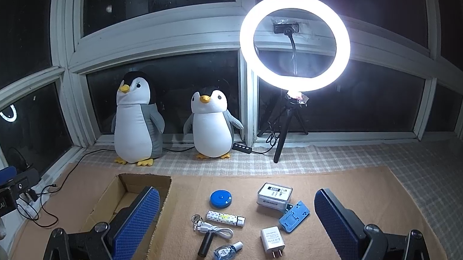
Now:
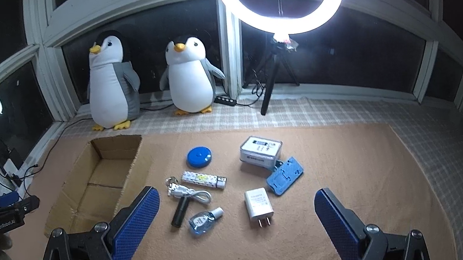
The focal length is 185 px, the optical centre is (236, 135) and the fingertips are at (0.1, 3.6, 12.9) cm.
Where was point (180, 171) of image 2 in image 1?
[203, 210]
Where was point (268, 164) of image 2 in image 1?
[280, 207]
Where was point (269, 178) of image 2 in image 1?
[281, 218]
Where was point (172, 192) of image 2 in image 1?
[198, 228]
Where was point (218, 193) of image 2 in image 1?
[238, 230]
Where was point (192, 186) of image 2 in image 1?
[216, 224]
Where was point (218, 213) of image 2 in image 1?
[239, 246]
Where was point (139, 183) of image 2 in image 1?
[167, 218]
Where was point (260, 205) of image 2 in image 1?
[274, 240]
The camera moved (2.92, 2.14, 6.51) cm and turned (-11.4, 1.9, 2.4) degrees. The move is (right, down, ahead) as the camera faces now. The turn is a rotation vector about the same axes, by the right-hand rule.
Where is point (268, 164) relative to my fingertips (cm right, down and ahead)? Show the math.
Match in image 1: (280, 207)
Lens distortion: small
Corrected for the turn = (280, 207) rotated by (11.4, -1.9, -2.4) degrees = (273, 165)
Disparity in x = 273 - 268 = 5 px, too small to triangulate
Depth ≈ 31.8 cm
Right of the camera ≈ 5.6 cm
Down from the camera ≈ 5.1 cm
From the fingertips = (right, down, depth) - fingertips = (5.6, 5.1, 31.8) - (0.1, 3.6, 12.9) = (5.5, 1.5, 18.9) cm
Between the fingers? no
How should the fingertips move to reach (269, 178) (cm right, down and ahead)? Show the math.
Match in image 1: (281, 218)
Lens distortion: small
Corrected for the turn = (281, 218) rotated by (11.4, -1.9, -2.4) degrees = (274, 175)
Disparity in x = 274 - 269 = 5 px, too small to triangulate
Depth ≈ 30.6 cm
Right of the camera ≈ 5.6 cm
Down from the camera ≈ 7.3 cm
From the fingertips = (right, down, depth) - fingertips = (5.6, 7.3, 30.6) - (0.1, 3.6, 12.9) = (5.5, 3.7, 17.7) cm
Between the fingers? no
